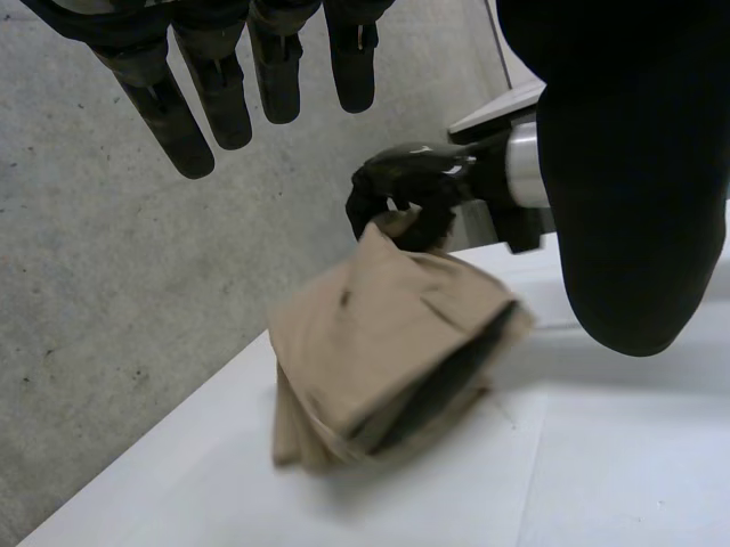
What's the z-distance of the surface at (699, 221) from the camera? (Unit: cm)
23.0
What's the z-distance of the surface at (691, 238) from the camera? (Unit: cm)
23.5
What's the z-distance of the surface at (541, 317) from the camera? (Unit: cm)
50.9
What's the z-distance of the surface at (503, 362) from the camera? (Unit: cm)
45.5
